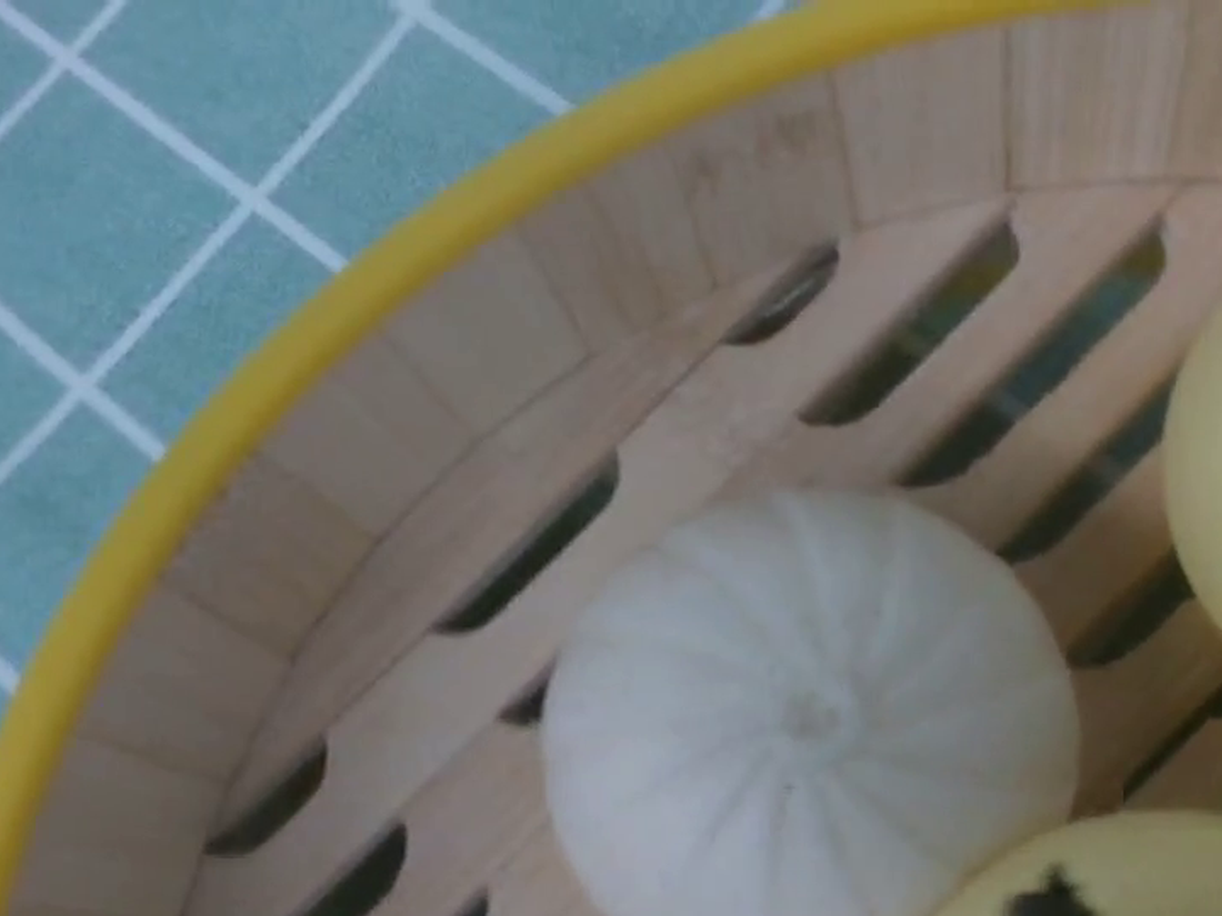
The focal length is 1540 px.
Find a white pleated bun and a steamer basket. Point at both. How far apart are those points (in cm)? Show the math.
White pleated bun: at (804, 731), depth: about 14.1 cm
Steamer basket: at (58, 646), depth: about 15.3 cm
Difference in the image plane: about 7.3 cm
Depth difference = 15.3 - 14.1 = 1.2 cm
Distance = sqrt(difference in the image plane^2 + depth difference^2) = sqrt(7.3^2 + 1.2^2) = 7.4 cm
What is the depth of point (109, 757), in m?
0.160
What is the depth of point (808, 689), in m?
0.141
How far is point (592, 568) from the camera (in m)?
0.182
